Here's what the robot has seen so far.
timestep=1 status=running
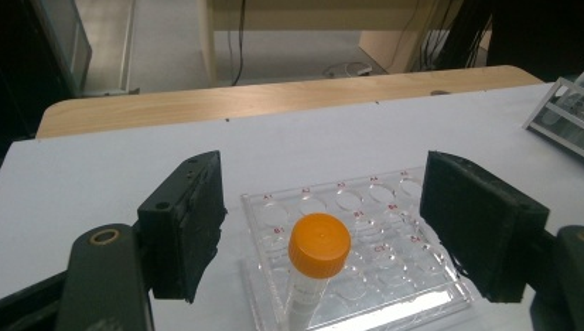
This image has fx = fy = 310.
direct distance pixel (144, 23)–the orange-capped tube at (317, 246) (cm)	262.2
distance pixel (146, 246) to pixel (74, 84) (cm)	152.7
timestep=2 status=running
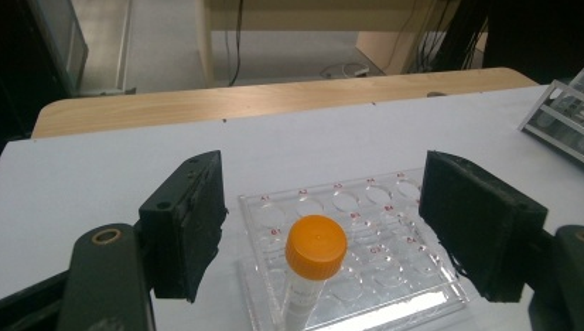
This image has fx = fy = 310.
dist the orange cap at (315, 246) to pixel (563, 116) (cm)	41.5
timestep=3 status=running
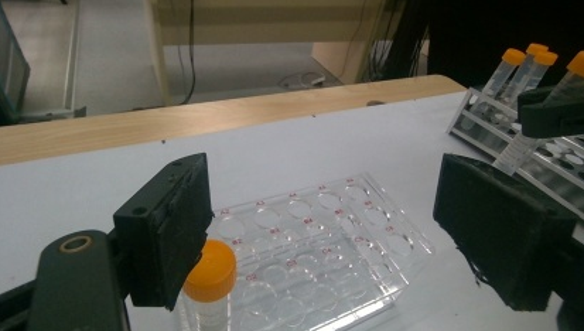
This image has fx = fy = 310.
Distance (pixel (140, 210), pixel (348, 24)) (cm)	180.4
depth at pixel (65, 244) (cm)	6.1
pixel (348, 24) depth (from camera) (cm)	166.1
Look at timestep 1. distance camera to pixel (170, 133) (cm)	32.0
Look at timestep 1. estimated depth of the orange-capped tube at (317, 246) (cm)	10.2
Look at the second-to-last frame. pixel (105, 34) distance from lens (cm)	201.2
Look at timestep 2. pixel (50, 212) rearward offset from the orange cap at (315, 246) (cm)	13.3
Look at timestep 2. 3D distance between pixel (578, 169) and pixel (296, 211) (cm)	38.5
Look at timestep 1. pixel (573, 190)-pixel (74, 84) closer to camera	pixel (573, 190)
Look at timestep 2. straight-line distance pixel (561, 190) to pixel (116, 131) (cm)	47.4
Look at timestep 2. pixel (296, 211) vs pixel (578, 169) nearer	pixel (296, 211)
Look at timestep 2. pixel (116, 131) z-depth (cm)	31.1
